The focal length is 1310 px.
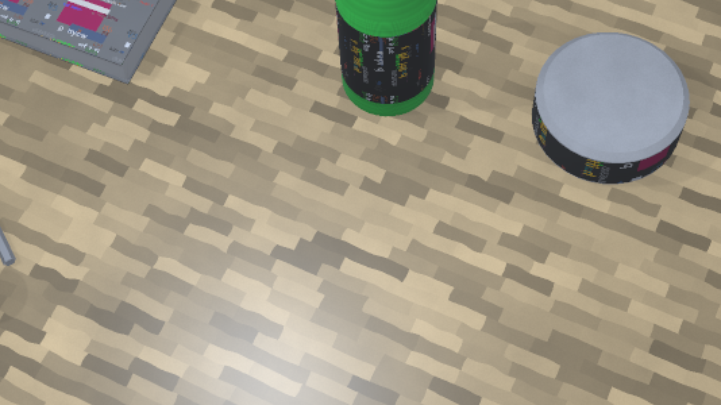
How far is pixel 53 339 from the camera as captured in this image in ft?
2.391

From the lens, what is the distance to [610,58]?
2.475 ft

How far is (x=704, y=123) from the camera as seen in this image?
774mm

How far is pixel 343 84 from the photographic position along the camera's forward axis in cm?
78.7

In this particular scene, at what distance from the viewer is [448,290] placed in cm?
73.4

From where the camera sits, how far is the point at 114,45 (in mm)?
784

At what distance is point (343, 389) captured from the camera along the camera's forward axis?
28.03 inches
